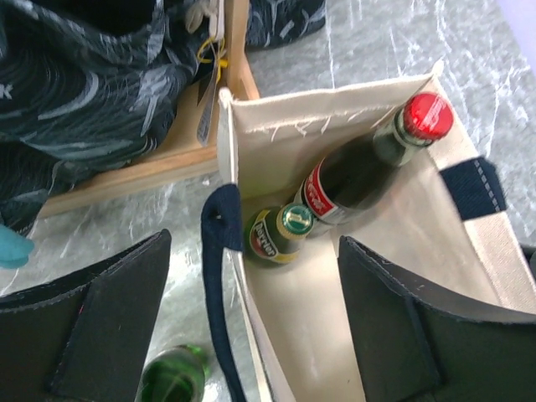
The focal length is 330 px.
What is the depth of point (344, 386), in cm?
40.2
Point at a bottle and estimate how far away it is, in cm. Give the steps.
Position in the image: (353, 177)
Opposite edges: (356, 137), (389, 185)
Size in the image = √((389 - 356)² + (185 - 137)²) = 58 px
Physical size ≈ 4.2 cm
Distance = focal length · physical size / size in the image = 330 · 4.2 / 58 = 23.9 cm
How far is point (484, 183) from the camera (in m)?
0.201
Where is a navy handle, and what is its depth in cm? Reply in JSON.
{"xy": [220, 215], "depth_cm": 17.0}
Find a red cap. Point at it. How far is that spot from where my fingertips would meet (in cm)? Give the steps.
Where the fingertips would meet: at (253, 242), depth ≈ 14.9 cm
Red cap: at (429, 119), depth ≈ 17.4 cm
Ahead = object depth - fingertip depth = 17.4 - 14.9 = 2.5 cm
Right of the fingertips ≈ 9.3 cm
Down from the fingertips ≈ -6.2 cm
Total distance = √(ahead² + right² + down²) = √(2.5² + 9.3² + (-6.2)²) = 11.5 cm
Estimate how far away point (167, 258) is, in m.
0.148
